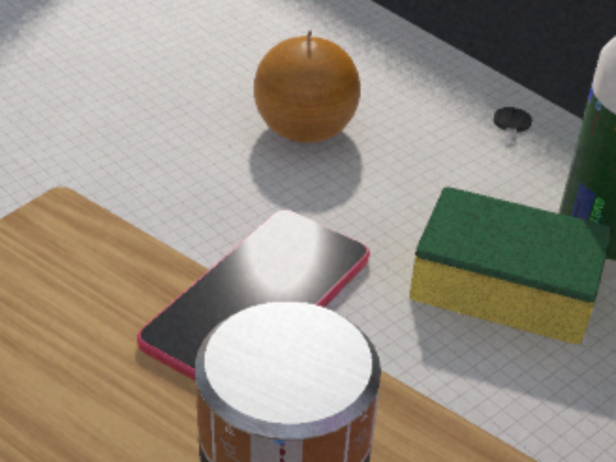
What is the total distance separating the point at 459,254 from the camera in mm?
562

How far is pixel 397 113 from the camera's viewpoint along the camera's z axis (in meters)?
0.744

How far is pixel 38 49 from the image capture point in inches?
31.22

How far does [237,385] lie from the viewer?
385 millimetres

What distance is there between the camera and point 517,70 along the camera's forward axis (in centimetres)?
95.9

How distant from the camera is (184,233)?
2.062 feet
